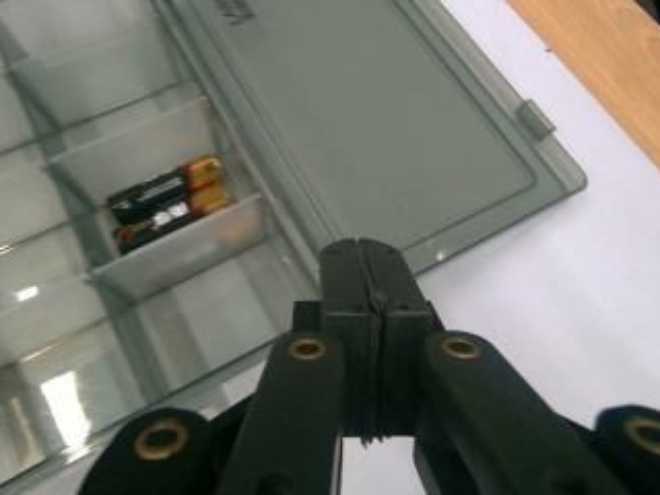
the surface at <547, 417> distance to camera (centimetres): 5.7
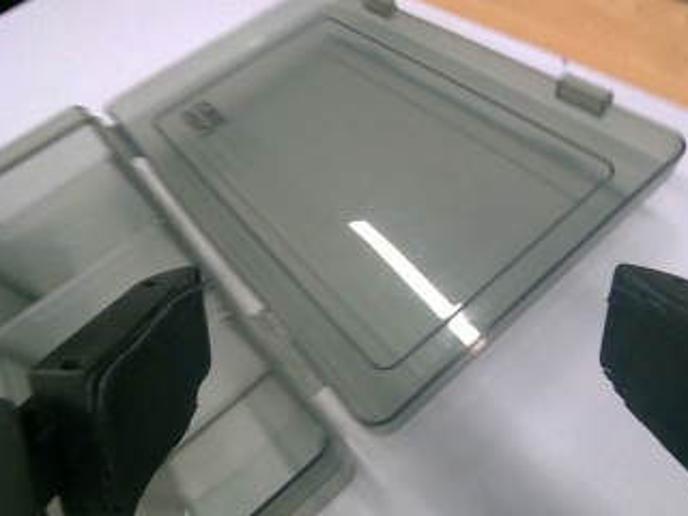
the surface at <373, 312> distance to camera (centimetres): 16.9
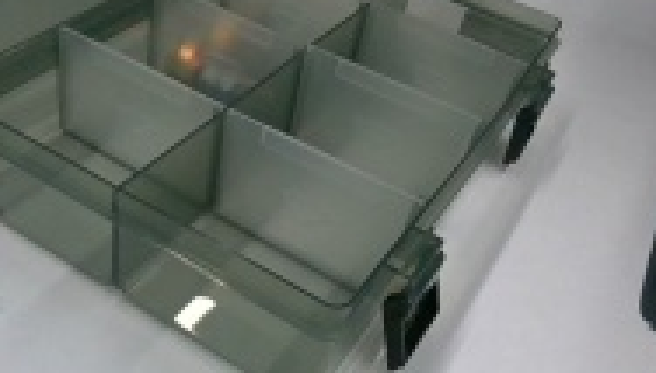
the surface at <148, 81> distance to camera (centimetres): 22.9
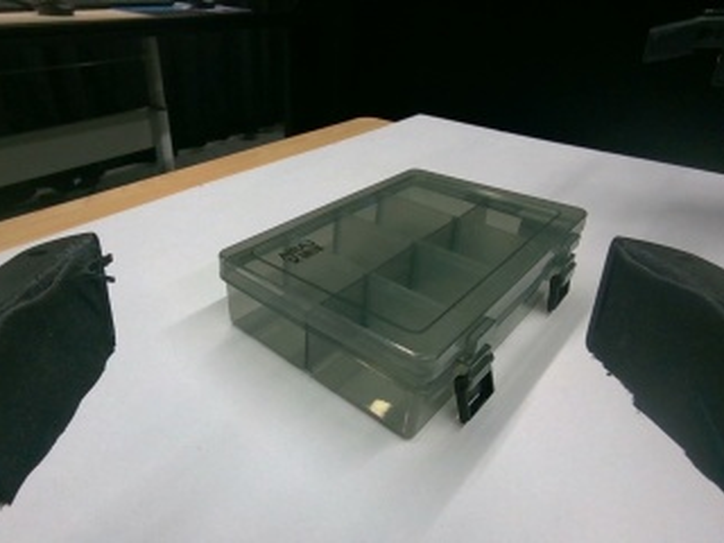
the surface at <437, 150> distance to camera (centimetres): 60.3
